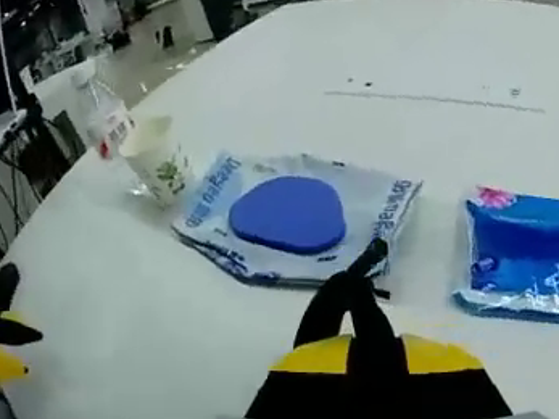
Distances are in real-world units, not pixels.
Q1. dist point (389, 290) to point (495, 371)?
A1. 9.0 centimeters

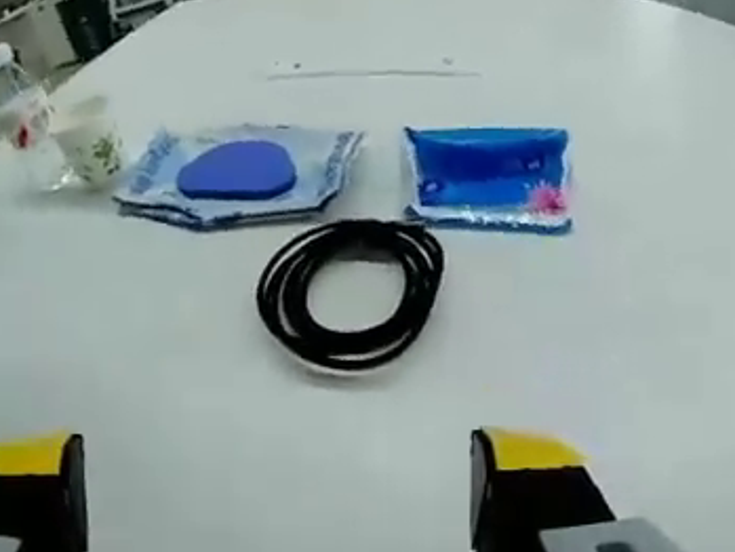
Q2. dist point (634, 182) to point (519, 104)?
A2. 15.2 centimeters

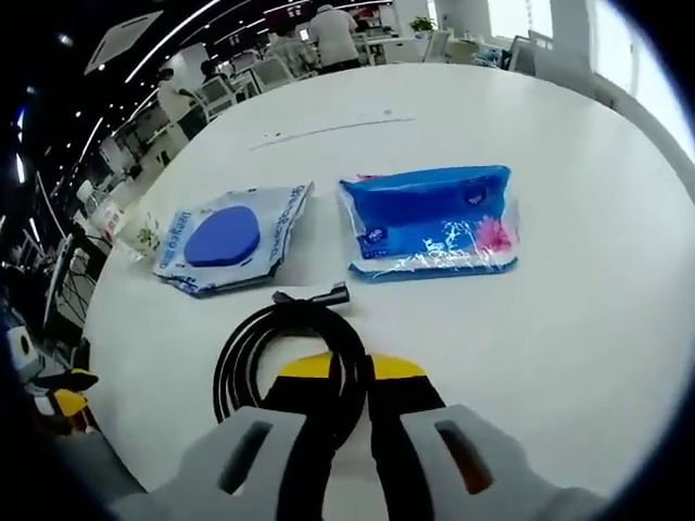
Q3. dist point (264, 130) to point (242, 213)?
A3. 28.1 centimeters

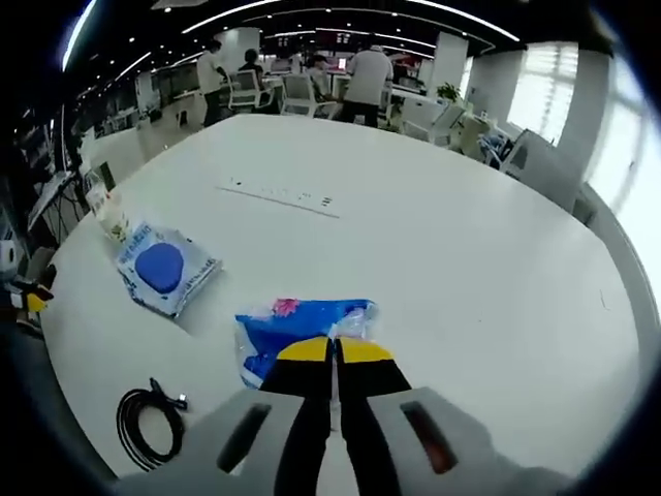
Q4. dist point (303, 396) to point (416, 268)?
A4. 27.1 centimeters

